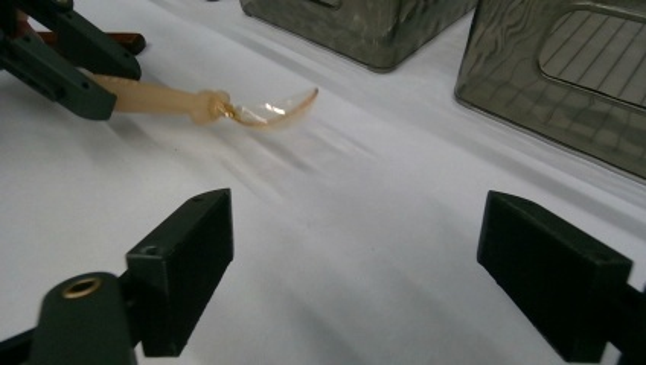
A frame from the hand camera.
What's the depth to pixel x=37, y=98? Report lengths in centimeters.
21.9 cm

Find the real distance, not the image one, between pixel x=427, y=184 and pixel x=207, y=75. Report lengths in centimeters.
15.9 cm

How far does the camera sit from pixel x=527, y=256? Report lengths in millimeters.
75 mm

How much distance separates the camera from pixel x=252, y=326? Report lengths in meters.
0.119 m

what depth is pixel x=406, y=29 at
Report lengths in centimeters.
19.4 cm

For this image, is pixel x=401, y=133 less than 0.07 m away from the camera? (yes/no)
no

